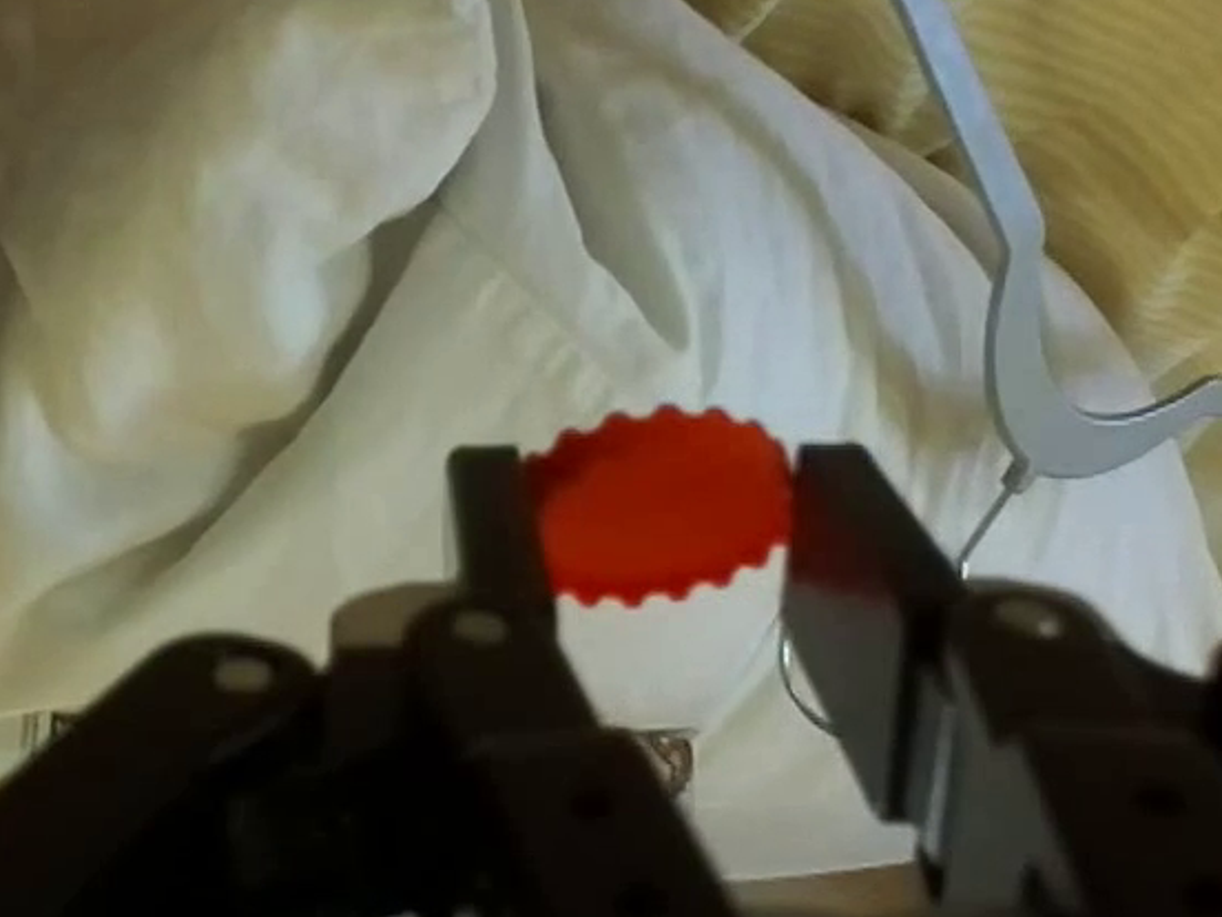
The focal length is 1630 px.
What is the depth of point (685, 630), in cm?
40.3
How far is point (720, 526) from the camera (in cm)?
16.7
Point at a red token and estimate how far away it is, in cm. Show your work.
Pixel: (658, 486)
Endpoints: (646, 416), (682, 596)
Size in pixels = sqrt((682 - 646)^2 + (596 - 416)^2) = 184 px
True size: about 1.9 cm
Depth = focal length * true size / size in pixels = 1630 * 1.9 / 184 = 16.8 cm
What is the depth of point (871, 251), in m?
0.401
